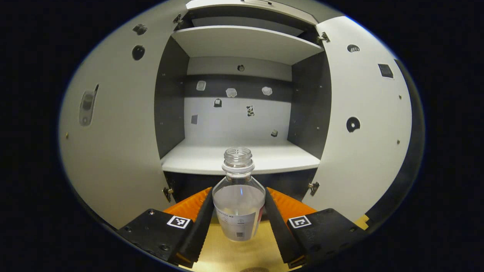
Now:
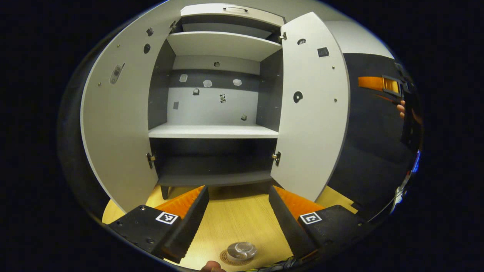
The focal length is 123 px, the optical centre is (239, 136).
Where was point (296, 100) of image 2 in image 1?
[350, 129]
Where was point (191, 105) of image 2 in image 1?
[212, 119]
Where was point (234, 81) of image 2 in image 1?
[263, 89]
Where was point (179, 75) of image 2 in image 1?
[195, 82]
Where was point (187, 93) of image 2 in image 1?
[207, 104]
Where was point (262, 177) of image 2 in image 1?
hidden
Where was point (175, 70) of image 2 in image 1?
[190, 76]
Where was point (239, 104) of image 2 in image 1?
[269, 118]
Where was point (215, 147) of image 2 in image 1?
hidden
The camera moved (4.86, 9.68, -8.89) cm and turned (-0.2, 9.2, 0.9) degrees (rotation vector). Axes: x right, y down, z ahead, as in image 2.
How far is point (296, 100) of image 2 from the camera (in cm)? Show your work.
Match in image 1: (350, 129)
Lens distortion: too large to triangulate
Depth ≈ 32.3 cm
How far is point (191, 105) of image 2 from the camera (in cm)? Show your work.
Match in image 1: (212, 119)
Lens distortion: too large to triangulate
Depth ≈ 56.1 cm
